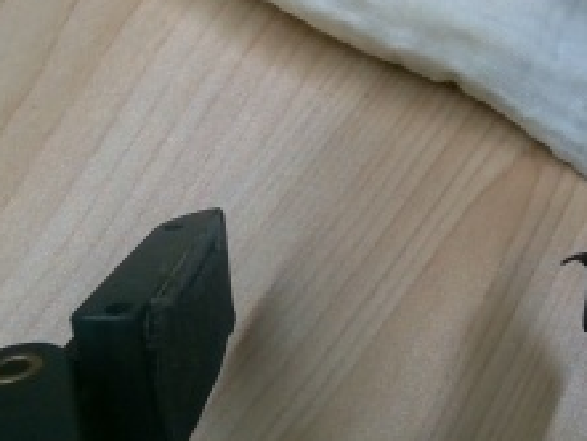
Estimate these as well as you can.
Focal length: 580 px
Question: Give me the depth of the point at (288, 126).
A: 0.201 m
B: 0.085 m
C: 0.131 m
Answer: C: 0.131 m

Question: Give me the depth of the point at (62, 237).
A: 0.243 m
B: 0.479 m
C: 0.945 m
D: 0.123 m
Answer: D: 0.123 m

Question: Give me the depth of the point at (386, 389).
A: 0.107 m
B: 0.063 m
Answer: A: 0.107 m

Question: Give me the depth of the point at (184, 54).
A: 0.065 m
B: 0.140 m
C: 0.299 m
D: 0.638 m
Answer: B: 0.140 m

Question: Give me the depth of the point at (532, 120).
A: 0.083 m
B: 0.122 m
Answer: B: 0.122 m

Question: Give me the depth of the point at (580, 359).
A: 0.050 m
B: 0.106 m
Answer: B: 0.106 m

